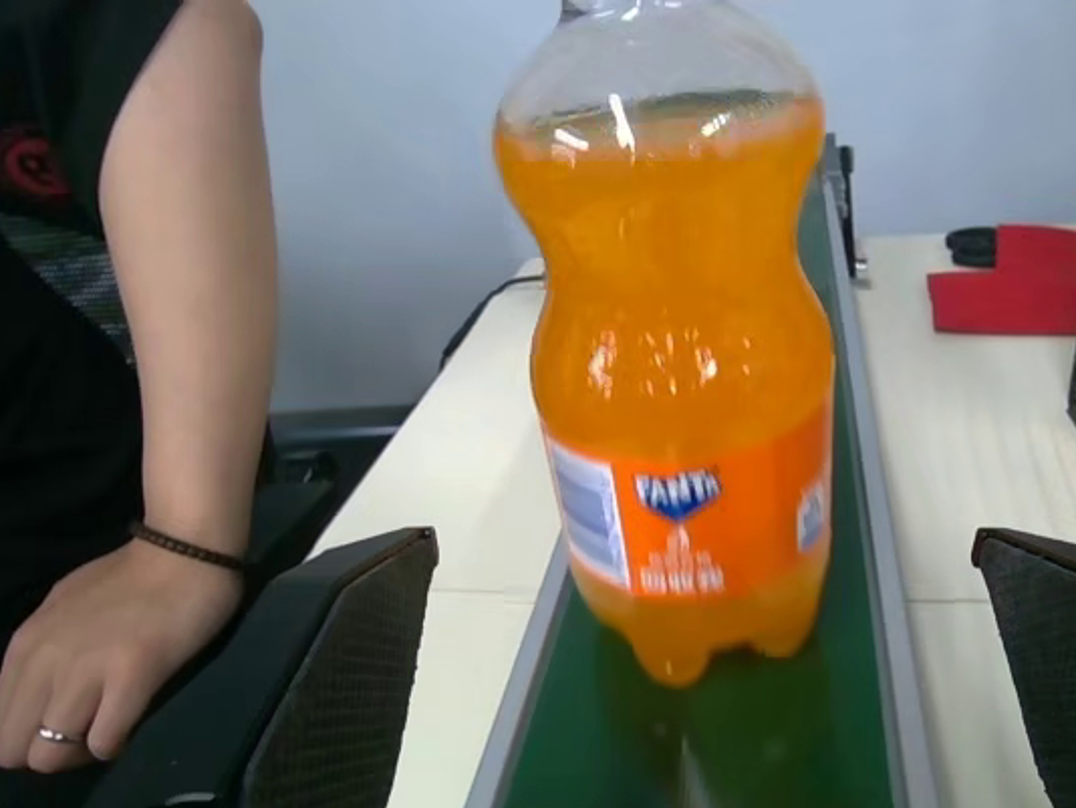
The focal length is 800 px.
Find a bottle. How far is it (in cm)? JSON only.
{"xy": [686, 401], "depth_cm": 14.8}
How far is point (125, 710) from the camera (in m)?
0.375
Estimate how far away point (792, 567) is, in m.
0.167
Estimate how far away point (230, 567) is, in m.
0.431
